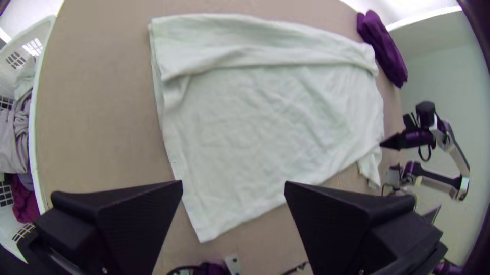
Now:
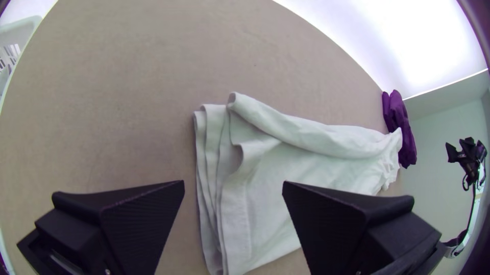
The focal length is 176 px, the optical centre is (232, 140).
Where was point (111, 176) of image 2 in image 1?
[110, 62]
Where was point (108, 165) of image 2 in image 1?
[109, 57]
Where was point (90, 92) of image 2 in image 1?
[99, 33]
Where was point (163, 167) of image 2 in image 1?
[135, 52]
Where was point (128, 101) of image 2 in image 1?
[118, 30]
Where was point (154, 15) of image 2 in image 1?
out of view
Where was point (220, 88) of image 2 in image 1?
[165, 13]
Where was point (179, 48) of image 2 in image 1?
[142, 2]
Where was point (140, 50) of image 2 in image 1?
[122, 9]
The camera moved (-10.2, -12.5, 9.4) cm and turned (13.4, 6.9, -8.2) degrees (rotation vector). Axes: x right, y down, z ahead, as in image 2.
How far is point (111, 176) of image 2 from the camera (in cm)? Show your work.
Match in image 1: (110, 62)
Lens distortion: too large to triangulate
Depth ≈ 10.6 cm
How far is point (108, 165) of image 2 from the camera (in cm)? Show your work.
Match in image 1: (109, 57)
Lens distortion: too large to triangulate
Depth ≈ 10.7 cm
